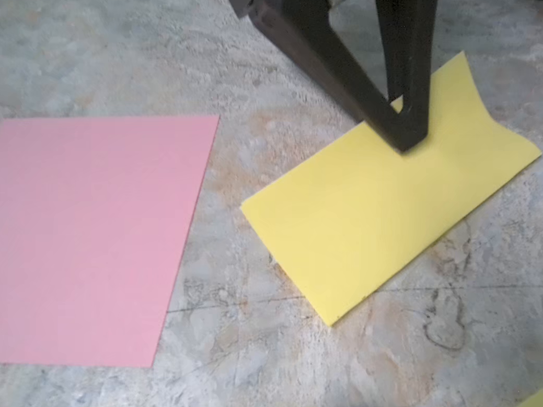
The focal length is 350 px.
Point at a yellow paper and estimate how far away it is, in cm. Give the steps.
Location: (356, 211)
Edge pixels: (349, 131), (435, 240)
Apparent span = sqrt((435 - 349)**2 + (240 - 131)**2) = 139 px
True span ~ 5.9 cm
Distance from the camera = focal length * true span / apparent span = 350 * 5.9 / 139 = 14.9 cm
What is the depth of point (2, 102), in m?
0.20
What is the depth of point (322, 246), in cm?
13.5
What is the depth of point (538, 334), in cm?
11.4
